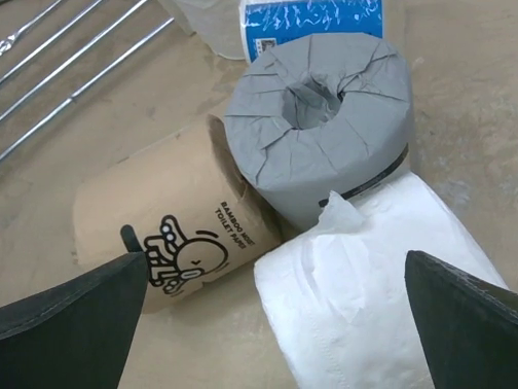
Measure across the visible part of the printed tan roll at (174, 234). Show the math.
Physical size ≈ 10.1 cm
Opposite edges: (131, 155), (202, 284)
Size in the image = √((202 - 131)² + (284 - 155)²) = 147 px
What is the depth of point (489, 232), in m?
0.296
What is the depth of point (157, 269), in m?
0.284
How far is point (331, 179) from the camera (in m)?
0.231
